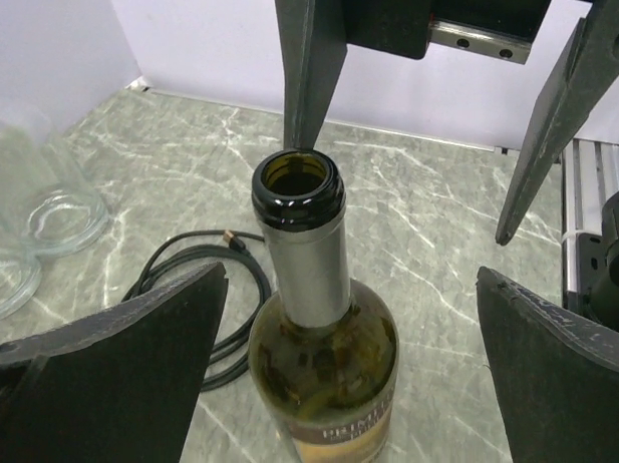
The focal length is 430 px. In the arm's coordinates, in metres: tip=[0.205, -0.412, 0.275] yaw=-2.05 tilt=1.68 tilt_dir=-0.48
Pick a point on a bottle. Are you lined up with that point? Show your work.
Bottle: at (10, 164)
Where the gripper would land, going straight down: (350, 275)
Error right in the image ≈ -0.341 m
Error up in the image ≈ 0.235 m
Image right, in the arm's axes = (cos(yaw), sin(yaw)) = (cos(-2.05), sin(-2.05)) = (-0.461, -0.887)
Image up, in the arm's axes = (-sin(yaw), cos(yaw)) = (0.887, -0.461)
Move = error right * image right + error up * image up = -0.341 * (-0.461, -0.887) + 0.235 * (0.887, -0.461) = (0.366, 0.194) m
Goal = tip + move = (0.205, -0.412) + (0.366, 0.194) = (0.571, -0.218) m
Distance to move = sqrt(0.366^2 + 0.194^2) = 0.414 m
Lined up (within 0.02 m)? 0.414 >= 0.02, so no
